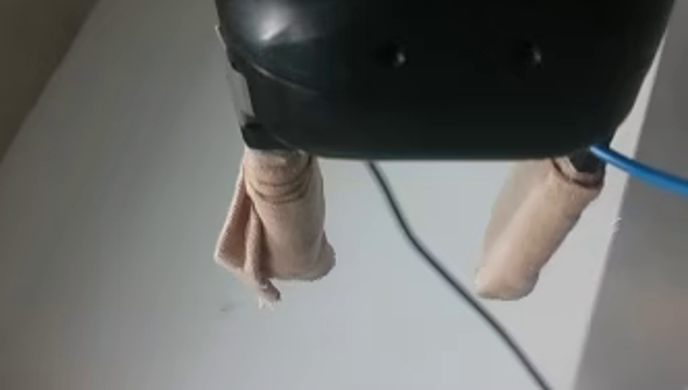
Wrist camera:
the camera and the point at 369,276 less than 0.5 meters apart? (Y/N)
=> N
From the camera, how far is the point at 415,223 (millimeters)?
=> approximately 1233 millimeters
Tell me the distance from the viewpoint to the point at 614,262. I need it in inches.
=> approximately 12.1 inches
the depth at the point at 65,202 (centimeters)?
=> approximately 186.6 centimeters
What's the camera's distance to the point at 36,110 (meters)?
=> approximately 2.210 meters
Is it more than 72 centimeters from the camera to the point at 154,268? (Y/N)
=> Y
